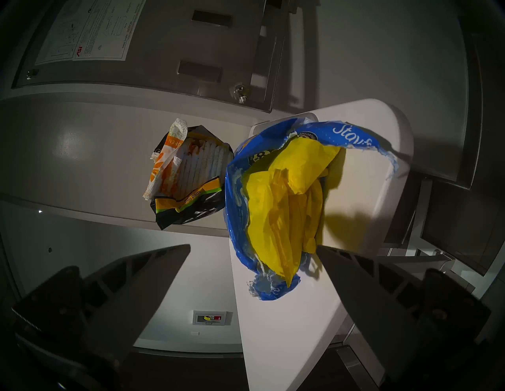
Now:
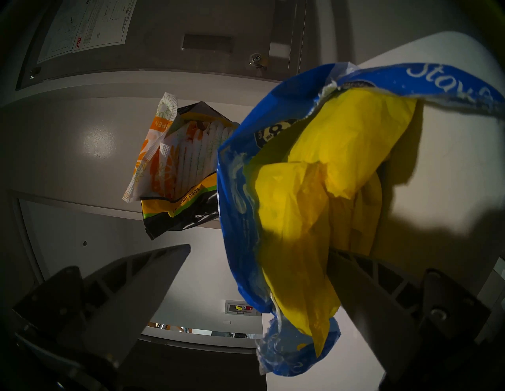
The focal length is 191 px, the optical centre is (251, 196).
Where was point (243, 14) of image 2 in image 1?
[231, 48]
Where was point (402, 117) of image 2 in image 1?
[331, 152]
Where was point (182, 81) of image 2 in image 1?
[175, 100]
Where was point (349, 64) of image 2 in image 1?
[306, 118]
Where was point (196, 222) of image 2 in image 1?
[194, 217]
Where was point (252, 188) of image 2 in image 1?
[245, 189]
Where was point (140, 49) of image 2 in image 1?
[139, 68]
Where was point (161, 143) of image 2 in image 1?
[175, 157]
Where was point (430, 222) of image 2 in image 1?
[347, 208]
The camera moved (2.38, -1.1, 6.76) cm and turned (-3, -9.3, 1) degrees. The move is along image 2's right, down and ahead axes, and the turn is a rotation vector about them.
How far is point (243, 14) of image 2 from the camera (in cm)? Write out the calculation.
In image 1: (231, 48)
Lens distortion: too large to triangulate
Estimated depth ≈ 28.0 cm
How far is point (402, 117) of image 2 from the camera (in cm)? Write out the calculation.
In image 1: (331, 152)
Lens distortion: too large to triangulate
Estimated depth ≈ 7.5 cm
